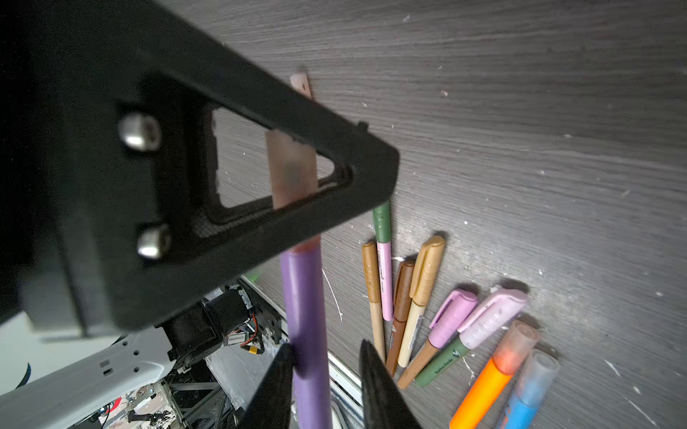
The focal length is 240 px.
the blue pen seen at (x=521, y=401) observed depth (cm) ... 16.8
point (x=118, y=128) camera distance (cm) ... 4.3
viewer distance to point (x=575, y=286) (cm) ... 14.1
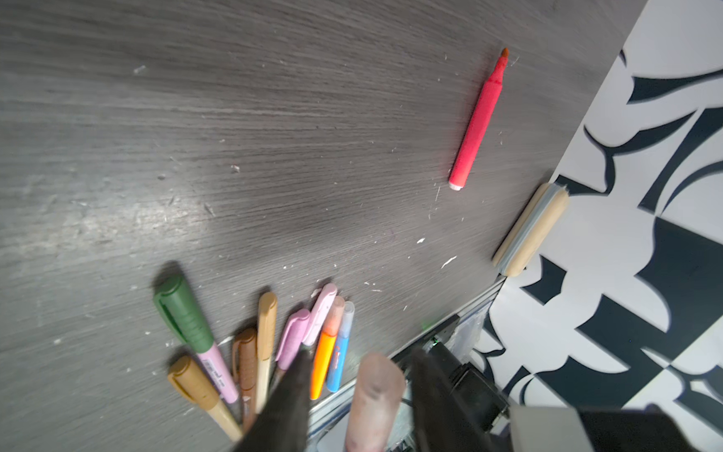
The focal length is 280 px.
point (x=336, y=179) observed depth (cm) ... 19.4
the red pen seen at (x=476, y=121) camera distance (cm) ... 25.1
viewer distance to the tan block seen at (x=530, y=229) (cm) ... 49.6
